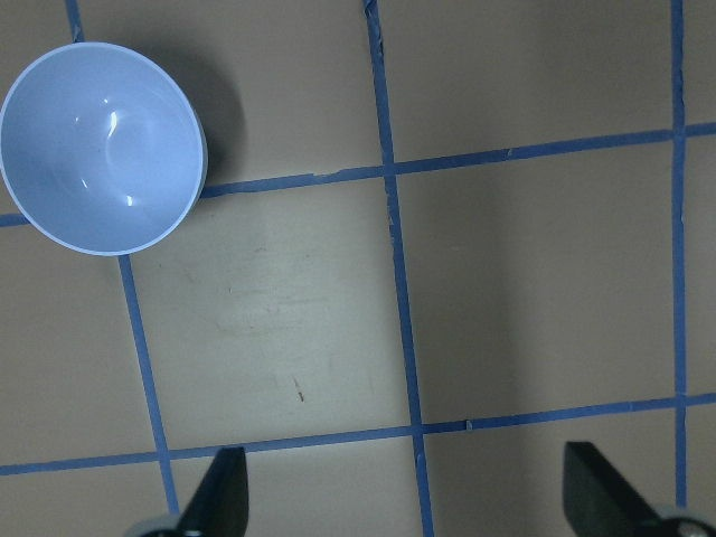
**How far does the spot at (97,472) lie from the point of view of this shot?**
48.9 centimetres

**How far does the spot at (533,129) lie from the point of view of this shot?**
42.7 centimetres

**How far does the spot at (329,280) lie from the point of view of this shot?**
45.2 centimetres

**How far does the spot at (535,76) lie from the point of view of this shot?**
41.9 centimetres

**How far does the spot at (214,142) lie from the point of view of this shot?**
43.3 centimetres

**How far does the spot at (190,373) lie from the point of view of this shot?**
47.0 centimetres

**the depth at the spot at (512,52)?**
41.6 centimetres

